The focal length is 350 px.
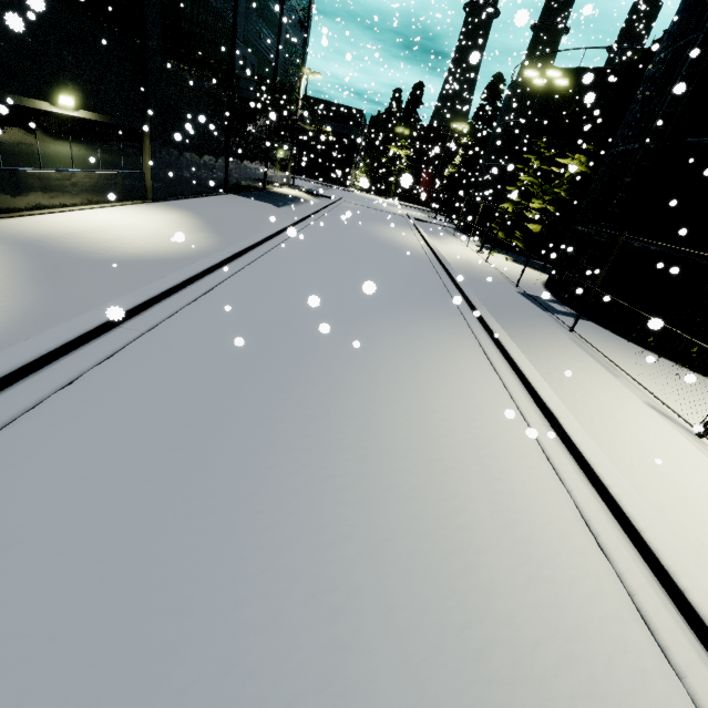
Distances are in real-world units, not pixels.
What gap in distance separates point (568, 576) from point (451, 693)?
1.81 metres

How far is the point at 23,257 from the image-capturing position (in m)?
7.38

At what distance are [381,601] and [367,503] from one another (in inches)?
37.9

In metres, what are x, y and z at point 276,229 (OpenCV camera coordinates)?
(-3.17, -5.06, 14.41)

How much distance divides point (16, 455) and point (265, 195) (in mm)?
25474

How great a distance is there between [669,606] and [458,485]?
2160 mm

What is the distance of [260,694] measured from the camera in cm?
229

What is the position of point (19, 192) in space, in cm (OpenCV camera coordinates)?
(-875, -423, 924)

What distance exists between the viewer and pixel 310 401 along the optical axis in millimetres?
5164

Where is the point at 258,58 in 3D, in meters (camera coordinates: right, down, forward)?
(-5.97, -18.48, 22.09)

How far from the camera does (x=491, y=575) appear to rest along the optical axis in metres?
3.42

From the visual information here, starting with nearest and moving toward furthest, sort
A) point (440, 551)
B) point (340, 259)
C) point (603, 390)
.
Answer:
point (440, 551) → point (603, 390) → point (340, 259)

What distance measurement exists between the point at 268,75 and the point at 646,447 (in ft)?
97.6

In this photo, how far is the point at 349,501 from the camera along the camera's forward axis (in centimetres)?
379

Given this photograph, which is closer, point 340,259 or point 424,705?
point 424,705

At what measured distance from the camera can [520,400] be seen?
6.55 m

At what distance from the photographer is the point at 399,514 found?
377cm

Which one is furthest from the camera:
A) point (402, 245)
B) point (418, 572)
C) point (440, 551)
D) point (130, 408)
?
point (402, 245)

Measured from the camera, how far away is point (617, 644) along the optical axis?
309 centimetres

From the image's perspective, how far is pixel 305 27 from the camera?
98.3ft

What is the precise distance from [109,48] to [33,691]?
15.6m

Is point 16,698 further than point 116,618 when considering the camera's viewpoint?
No

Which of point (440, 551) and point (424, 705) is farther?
point (440, 551)
